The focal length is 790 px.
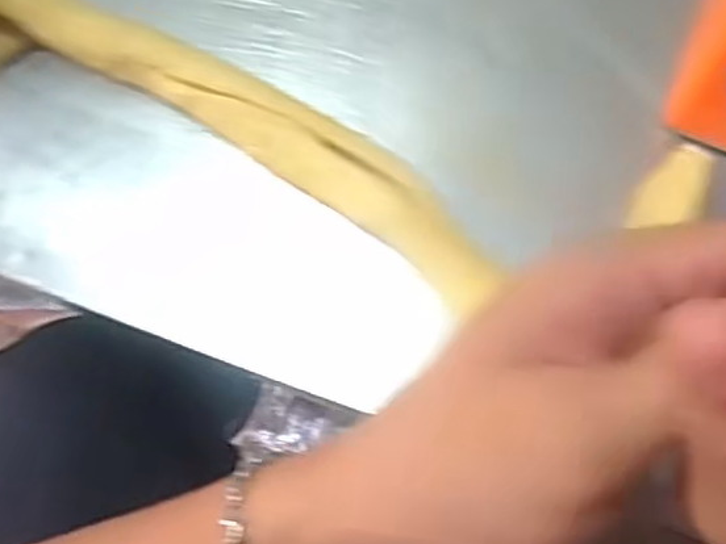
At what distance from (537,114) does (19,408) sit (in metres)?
0.29

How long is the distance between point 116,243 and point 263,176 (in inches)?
2.66

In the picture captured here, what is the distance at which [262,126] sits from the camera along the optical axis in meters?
0.32

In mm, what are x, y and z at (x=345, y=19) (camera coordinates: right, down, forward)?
(-8, -117, 359)

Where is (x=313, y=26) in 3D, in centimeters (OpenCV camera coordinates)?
(-2.2, -11.2, 35.4)

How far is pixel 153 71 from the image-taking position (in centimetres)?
33.4

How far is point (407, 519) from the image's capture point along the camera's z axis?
0.21 meters

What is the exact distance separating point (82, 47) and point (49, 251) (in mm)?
87

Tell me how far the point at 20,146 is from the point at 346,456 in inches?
8.45

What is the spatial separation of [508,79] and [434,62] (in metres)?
0.03

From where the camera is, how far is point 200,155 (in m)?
0.33

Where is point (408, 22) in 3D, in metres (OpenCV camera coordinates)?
(0.021, -0.117, 0.362)

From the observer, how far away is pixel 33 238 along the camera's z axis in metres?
0.34

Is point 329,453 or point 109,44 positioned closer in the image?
point 329,453

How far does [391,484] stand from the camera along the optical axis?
0.21 m

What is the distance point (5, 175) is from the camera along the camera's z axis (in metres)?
0.34

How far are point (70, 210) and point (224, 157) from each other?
69 millimetres

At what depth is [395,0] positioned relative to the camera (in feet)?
1.20

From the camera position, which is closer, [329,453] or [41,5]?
[329,453]

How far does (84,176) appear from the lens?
1.107 feet
